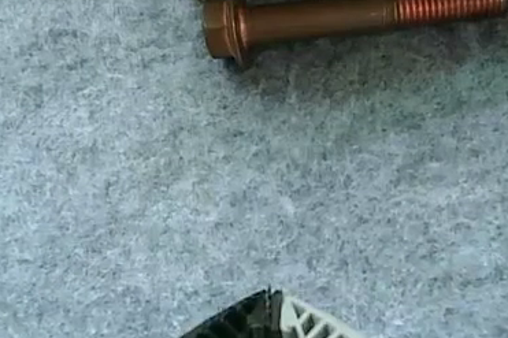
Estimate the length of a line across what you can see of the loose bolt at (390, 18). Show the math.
True size ≈ 6.8 cm
Endpoints: (204, 32), (505, 11)
Size in pixels = √((505 - 204)² + (32 - 11)²) = 302 px
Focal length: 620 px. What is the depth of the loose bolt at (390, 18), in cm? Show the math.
Distance = focal length · true size / size in pixels = 620 · 6.8 / 302 = 14.0 cm
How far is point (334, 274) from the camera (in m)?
0.138
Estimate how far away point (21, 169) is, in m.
0.157
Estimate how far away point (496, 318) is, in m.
0.130
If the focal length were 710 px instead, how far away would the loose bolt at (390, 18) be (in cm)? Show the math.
Distance = focal length · true size / size in pixels = 710 · 6.8 / 302 = 16.0 cm
